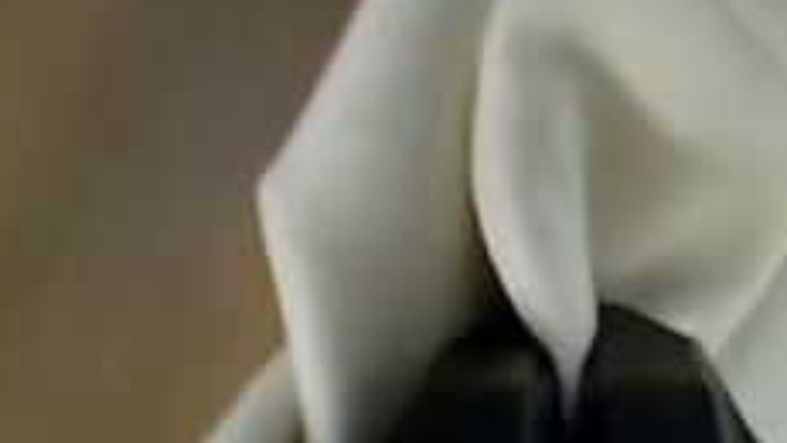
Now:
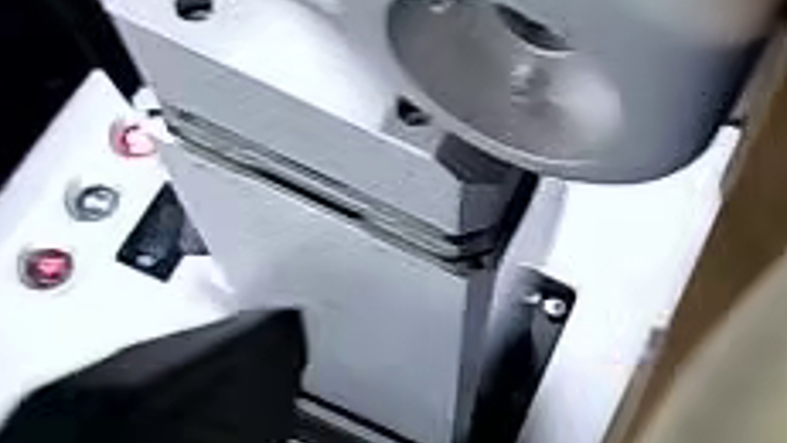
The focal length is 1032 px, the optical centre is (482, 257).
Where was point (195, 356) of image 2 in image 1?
on the gripper
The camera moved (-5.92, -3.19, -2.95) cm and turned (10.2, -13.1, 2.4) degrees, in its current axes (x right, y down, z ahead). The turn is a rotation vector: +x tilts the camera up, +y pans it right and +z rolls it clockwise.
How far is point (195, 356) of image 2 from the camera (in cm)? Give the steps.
Match in image 1: it moves with the camera, so can't triangulate
Depth ≈ 8.2 cm
